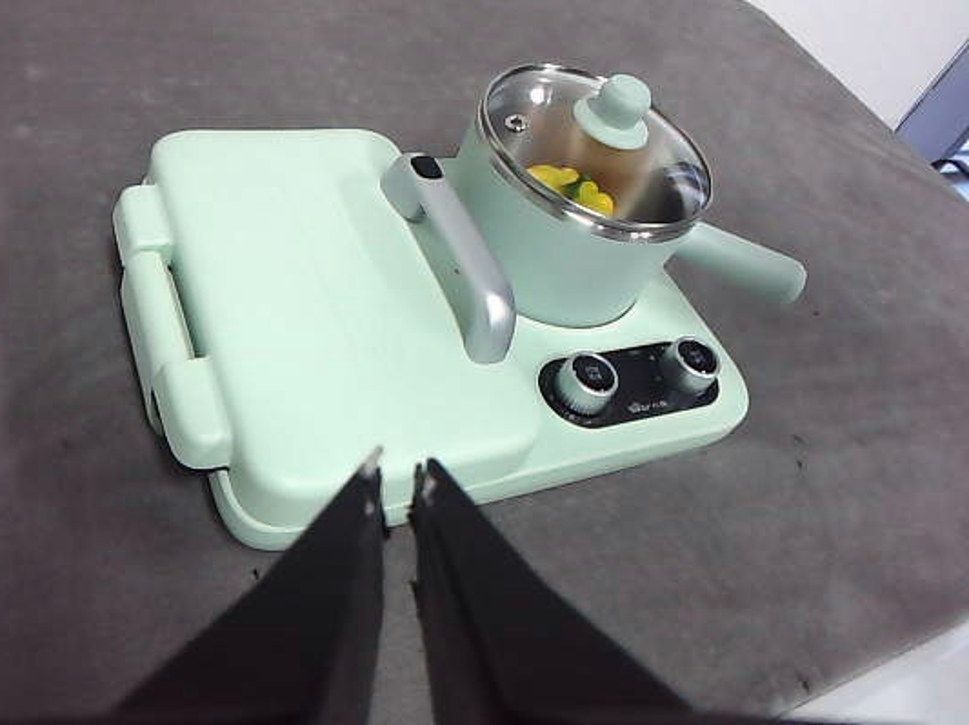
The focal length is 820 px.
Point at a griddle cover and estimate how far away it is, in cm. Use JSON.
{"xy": [299, 280], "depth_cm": 44.4}
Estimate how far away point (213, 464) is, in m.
0.386
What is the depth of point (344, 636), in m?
0.086
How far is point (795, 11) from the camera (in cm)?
119.2
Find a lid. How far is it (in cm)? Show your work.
Pixel: (597, 149)
Edges: (482, 99), (710, 194)
Size in pixels = sqrt((710 - 482)^2 + (194 - 99)^2) = 247 px
Actual size ≈ 15.2 cm
Depth = focal length * actual size / size in pixels = 820 * 15.2 / 247 = 50.5 cm
